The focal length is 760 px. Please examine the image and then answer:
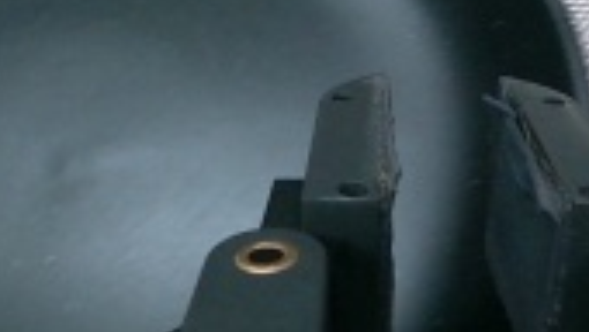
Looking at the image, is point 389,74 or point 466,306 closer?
point 466,306

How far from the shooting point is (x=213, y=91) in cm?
17.1

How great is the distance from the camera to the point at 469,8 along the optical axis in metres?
0.156

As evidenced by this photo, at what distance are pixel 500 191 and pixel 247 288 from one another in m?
0.042

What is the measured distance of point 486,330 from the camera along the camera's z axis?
10.7cm

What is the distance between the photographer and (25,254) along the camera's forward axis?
0.529 feet

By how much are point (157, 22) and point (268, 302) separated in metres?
0.129

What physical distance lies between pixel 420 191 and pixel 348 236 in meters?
0.072

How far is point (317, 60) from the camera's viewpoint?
16.9cm

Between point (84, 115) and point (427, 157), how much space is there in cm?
7.9

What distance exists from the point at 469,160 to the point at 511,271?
2.13 inches

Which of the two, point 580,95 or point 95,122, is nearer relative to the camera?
point 580,95

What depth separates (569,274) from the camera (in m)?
0.074

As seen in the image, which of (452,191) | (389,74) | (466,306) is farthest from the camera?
(389,74)

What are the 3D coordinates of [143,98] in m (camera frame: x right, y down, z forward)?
(-0.033, -0.016, 0.174)

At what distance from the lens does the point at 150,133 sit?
0.170 meters

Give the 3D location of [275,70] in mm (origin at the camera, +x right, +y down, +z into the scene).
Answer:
(-4, -21, 169)

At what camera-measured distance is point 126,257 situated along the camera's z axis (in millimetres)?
156

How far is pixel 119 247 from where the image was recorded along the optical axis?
15.8cm

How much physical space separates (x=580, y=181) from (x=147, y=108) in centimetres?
11.6

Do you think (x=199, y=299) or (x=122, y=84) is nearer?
(x=199, y=299)

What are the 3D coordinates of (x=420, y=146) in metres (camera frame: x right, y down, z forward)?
(0.026, -0.004, 0.152)

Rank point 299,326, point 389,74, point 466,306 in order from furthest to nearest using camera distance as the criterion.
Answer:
1. point 389,74
2. point 466,306
3. point 299,326
